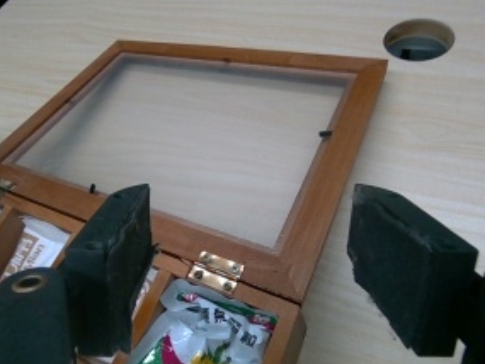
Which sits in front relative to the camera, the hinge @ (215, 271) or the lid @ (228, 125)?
hinge

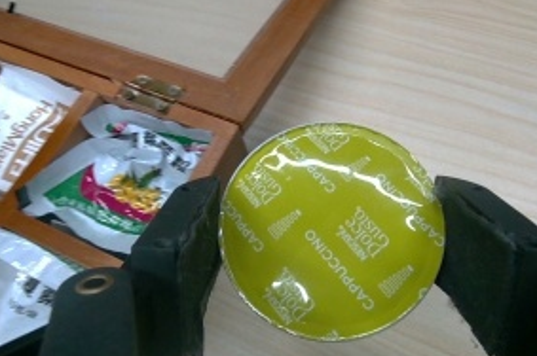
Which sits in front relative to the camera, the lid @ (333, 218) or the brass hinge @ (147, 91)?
lid

